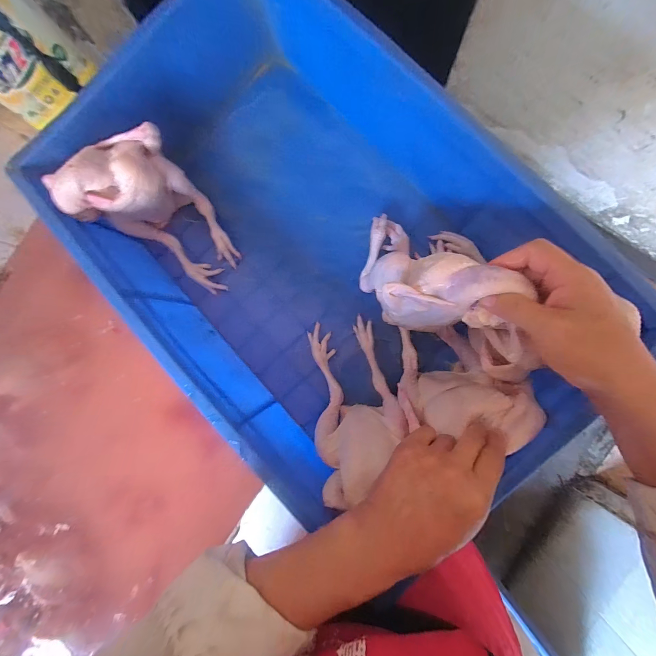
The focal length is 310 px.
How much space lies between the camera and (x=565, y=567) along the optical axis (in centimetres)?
102.4

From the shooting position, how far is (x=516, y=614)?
0.87 m

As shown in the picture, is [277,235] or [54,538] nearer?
[277,235]

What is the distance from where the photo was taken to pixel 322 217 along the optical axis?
1.630 feet

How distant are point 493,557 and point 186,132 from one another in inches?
65.60

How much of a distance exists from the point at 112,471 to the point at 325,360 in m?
0.58

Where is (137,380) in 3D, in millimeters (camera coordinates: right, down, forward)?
(-416, 114, 673)

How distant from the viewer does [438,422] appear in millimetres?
335

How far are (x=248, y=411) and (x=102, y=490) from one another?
0.55 meters

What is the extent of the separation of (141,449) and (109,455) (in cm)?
6.3

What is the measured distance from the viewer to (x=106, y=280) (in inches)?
13.73

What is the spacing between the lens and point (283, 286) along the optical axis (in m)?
0.49

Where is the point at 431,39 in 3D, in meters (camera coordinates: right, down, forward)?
(0.432, -1.196, 1.279)

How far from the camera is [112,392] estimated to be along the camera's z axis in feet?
2.19

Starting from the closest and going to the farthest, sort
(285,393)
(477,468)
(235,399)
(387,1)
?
1. (477,468)
2. (235,399)
3. (285,393)
4. (387,1)

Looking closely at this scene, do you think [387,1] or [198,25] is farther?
[387,1]

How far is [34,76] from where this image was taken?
453 mm

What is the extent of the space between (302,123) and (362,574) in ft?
1.86

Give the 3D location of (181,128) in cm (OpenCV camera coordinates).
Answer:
(-22.0, -30.0, 46.4)

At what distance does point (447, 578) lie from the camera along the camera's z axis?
351mm

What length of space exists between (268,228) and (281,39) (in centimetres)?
26.4

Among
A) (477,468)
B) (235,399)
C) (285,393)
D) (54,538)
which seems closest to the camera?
(477,468)
